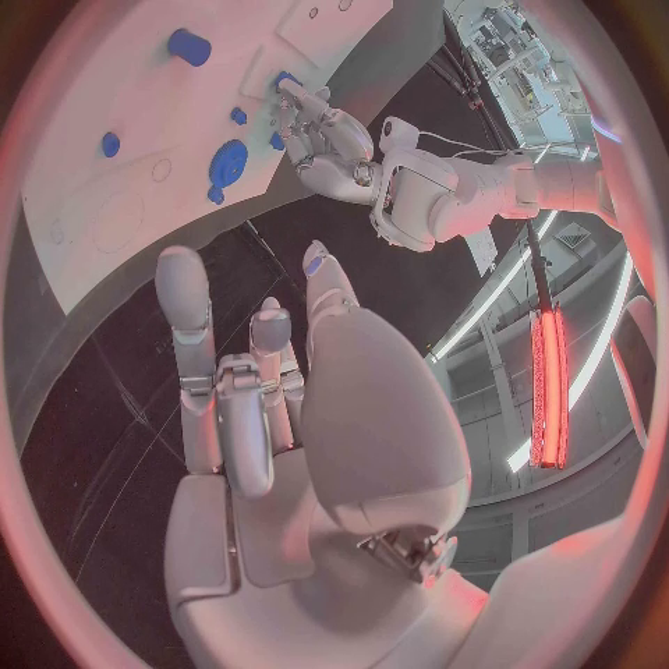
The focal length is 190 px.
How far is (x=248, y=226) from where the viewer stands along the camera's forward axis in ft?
2.824

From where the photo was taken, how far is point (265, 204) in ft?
1.370

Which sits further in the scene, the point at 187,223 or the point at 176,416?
the point at 176,416

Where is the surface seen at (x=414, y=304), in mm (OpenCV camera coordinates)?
(511, -137, 1035)

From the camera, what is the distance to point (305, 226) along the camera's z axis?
0.923 meters

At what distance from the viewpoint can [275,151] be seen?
0.280m

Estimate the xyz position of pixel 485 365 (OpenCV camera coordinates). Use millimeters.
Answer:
(2544, 417, 2390)

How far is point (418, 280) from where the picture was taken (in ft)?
3.280

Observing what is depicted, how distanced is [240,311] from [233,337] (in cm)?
10.3

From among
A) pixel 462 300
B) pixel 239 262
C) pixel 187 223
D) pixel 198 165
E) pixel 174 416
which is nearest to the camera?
pixel 198 165

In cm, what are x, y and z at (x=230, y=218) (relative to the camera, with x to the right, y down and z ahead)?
(-19.8, -18.9, 32.7)

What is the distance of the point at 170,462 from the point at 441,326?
4.816 feet

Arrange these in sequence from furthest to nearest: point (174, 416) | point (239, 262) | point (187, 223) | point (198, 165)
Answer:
point (239, 262) → point (174, 416) → point (187, 223) → point (198, 165)

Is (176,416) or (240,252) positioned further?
(240,252)

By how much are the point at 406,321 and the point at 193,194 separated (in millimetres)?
1088

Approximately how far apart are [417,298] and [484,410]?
2.453m

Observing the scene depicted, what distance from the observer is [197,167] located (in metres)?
0.166

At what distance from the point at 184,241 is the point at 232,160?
0.135 m

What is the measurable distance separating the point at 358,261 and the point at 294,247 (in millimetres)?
347

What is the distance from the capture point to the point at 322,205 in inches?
35.39

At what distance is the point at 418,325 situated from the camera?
3.500ft

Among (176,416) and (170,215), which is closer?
(170,215)

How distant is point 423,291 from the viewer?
1.015 meters
